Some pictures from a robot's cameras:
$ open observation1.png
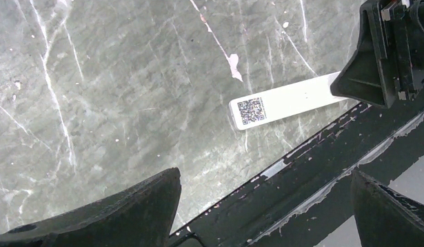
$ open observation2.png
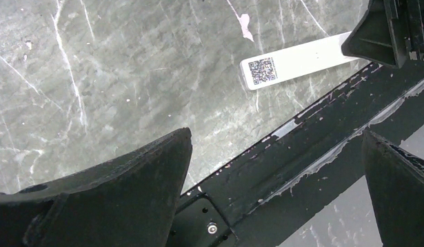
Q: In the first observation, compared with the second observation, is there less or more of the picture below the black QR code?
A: less
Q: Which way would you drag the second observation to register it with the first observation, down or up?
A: down
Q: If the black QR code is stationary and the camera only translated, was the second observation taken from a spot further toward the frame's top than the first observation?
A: no
